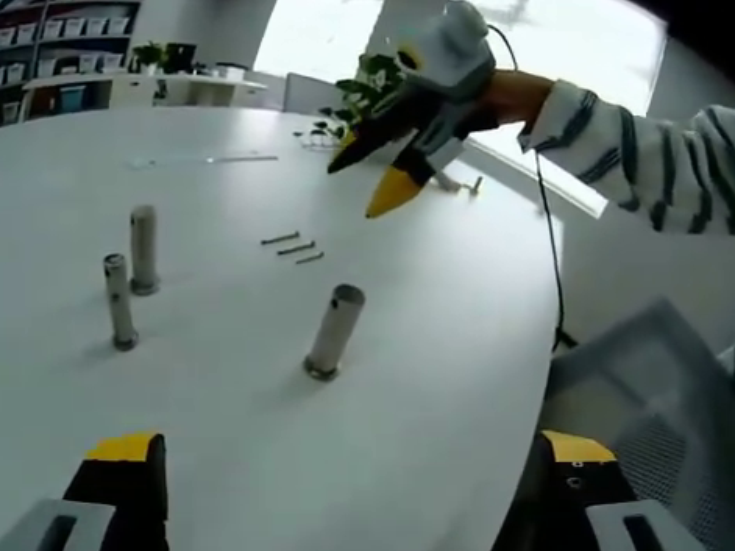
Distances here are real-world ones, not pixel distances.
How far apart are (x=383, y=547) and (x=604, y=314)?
253.6 centimetres

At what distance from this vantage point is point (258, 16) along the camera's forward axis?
333.2 centimetres

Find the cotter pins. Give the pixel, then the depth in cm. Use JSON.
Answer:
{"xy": [292, 245], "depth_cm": 34.1}

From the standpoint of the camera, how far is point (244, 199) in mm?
397

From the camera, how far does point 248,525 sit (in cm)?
11.4

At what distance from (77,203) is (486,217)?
0.842 m

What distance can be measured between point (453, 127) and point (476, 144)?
2.368m

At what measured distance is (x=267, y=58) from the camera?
3417 millimetres

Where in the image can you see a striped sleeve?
[665, 147]

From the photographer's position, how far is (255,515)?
0.392 feet

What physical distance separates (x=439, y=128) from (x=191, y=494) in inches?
11.77

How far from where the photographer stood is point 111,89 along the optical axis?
5.633 feet

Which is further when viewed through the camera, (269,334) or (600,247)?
(600,247)

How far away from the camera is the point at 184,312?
20.9cm

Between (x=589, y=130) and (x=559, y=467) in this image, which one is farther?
(x=589, y=130)

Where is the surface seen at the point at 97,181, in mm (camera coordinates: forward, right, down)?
(311, -348, -130)

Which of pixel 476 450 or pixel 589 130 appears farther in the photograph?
pixel 589 130

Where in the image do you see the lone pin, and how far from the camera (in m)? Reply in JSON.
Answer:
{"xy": [334, 331], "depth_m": 0.190}

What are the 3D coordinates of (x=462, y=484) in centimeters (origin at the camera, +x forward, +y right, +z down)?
(17.3, 6.3, 13.1)

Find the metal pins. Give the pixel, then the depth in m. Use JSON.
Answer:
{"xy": [142, 248], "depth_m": 0.188}

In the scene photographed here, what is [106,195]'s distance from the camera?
11.47 inches
